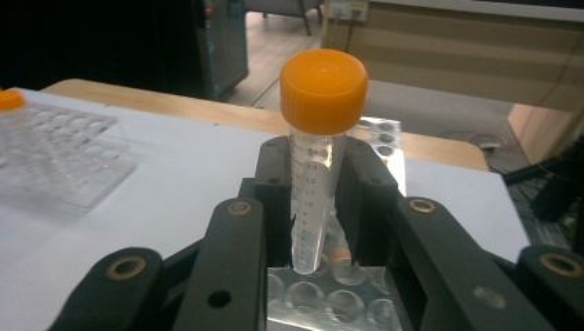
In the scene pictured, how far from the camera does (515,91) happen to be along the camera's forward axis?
128.9cm

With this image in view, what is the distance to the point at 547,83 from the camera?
1225 mm

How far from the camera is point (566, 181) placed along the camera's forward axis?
114.0 centimetres

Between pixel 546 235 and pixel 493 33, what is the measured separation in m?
0.859

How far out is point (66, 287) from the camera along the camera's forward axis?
250 mm

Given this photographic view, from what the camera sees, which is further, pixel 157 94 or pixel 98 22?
pixel 98 22

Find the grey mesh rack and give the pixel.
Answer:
[324,299]

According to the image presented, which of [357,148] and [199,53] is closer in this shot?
[357,148]

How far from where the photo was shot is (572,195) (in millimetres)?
1167

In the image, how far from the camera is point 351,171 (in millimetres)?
84

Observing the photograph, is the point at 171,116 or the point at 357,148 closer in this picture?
the point at 357,148

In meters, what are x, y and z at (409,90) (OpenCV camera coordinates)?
(0.880, -0.558, 2.225)

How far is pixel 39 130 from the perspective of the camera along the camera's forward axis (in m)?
0.284

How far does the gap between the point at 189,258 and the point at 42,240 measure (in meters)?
0.308

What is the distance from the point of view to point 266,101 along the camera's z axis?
1.997m

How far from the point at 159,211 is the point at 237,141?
150mm

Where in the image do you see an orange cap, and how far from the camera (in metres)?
[320,130], 0.063 metres

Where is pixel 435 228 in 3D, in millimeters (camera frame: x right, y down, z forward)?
(31, 14, 64)

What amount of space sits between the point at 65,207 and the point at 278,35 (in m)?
3.255
